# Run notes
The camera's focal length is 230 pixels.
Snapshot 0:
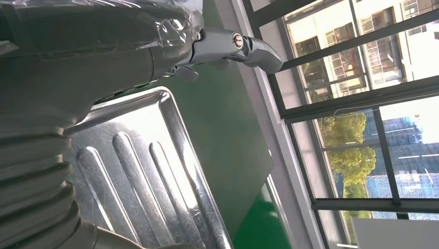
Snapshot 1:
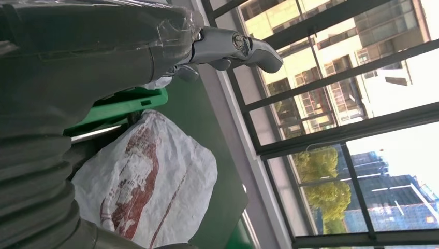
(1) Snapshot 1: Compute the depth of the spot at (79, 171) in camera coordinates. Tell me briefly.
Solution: The spot at (79, 171) sits about 26.7 cm away.
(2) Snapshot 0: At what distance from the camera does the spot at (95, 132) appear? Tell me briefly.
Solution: Its depth is about 25.2 cm.
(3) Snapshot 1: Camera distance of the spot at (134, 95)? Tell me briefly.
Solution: Around 35.9 cm.
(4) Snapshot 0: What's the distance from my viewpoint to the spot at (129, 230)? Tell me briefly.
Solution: I'd say 26.8 cm.
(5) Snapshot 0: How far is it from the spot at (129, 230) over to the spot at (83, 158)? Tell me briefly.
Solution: The distance is about 10.3 cm.
